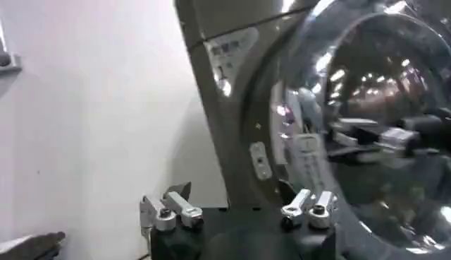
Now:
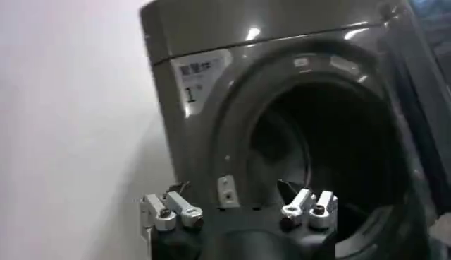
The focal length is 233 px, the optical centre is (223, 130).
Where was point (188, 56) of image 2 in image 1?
[219, 37]
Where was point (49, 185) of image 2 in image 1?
[115, 158]
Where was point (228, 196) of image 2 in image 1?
[260, 160]
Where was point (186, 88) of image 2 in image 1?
[218, 67]
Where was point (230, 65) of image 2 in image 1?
[256, 42]
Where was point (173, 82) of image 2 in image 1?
[206, 62]
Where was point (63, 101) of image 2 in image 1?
[118, 86]
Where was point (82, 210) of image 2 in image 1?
[141, 178]
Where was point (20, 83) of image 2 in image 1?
[84, 73]
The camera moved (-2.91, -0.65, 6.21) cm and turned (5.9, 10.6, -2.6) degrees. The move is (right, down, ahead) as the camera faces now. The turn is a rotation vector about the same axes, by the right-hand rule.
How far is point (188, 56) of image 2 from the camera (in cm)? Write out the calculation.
In image 1: (219, 37)
Lens distortion: small
Without the rotation = (219, 37) rotated by (-5.9, -10.6, 2.6) degrees = (180, 61)
Shift in x = 180 - 188 = -8 px, too small to triangulate
Depth by eye ≈ 47.1 cm
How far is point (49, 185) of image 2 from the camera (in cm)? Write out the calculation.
In image 1: (115, 158)
Lens distortion: small
Without the rotation = (115, 158) rotated by (-5.9, -10.6, 2.6) degrees = (52, 181)
Shift in y = 181 - 185 = -4 px, too small to triangulate
Depth by eye ≈ 106.9 cm
